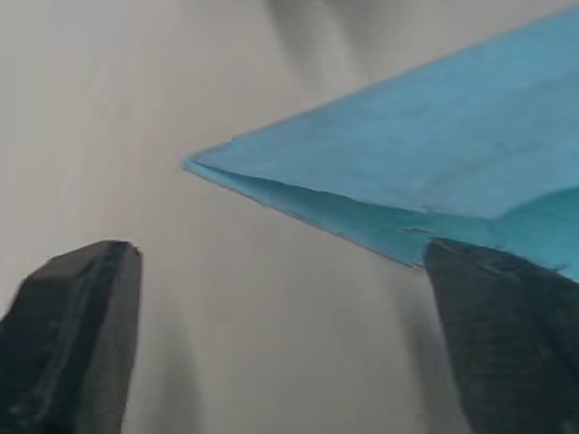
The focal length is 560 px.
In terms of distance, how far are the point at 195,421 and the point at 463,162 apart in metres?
0.081

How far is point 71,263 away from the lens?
0.077m

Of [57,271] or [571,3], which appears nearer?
[57,271]

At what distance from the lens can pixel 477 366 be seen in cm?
8.3

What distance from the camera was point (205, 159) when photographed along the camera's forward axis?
15.8 centimetres

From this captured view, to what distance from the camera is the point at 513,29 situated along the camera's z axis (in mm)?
160

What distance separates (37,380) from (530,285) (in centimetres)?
6.0

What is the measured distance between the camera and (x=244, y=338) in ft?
0.433

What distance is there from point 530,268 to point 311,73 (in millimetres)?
102

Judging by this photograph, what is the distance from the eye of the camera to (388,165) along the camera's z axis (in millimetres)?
124

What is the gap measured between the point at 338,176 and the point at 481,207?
0.030 meters

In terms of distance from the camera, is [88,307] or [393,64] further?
[393,64]

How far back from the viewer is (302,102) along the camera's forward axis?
161mm

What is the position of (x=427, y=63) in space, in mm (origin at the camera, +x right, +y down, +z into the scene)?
(38, -43, 160)

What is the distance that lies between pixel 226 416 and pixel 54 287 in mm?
66

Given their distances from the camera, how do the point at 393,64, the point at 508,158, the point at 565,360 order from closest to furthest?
the point at 565,360
the point at 508,158
the point at 393,64

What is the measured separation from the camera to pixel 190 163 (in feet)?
0.522

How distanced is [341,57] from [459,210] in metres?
0.070

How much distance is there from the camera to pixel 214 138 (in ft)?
0.527

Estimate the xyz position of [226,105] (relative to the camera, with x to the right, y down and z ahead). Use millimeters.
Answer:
(-19, -33, 165)

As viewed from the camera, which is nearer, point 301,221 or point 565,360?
point 565,360

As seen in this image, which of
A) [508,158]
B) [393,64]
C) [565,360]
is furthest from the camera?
[393,64]

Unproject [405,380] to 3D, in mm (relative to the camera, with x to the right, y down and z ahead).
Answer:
(24, 34, 118)
